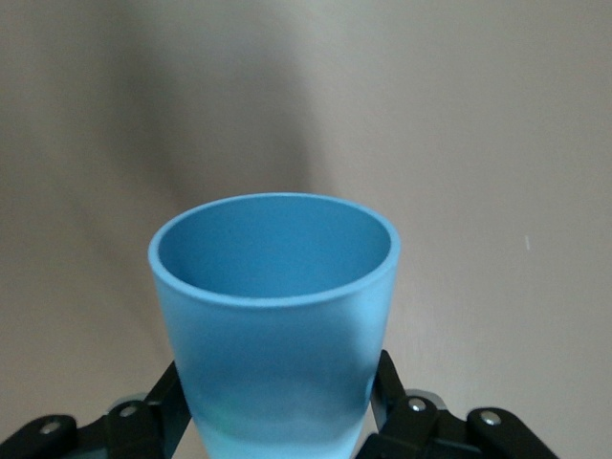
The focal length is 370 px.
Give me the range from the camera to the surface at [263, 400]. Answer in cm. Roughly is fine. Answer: The surface at [263, 400] sits about 11 cm away.
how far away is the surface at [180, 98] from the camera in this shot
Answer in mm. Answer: Its depth is about 239 mm.
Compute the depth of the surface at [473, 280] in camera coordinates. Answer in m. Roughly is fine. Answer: That's 0.25 m.
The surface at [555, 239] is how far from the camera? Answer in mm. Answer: Approximately 248 mm.
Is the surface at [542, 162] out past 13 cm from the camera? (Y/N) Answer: Y
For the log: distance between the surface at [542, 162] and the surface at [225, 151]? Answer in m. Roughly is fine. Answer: Approximately 0.21 m.
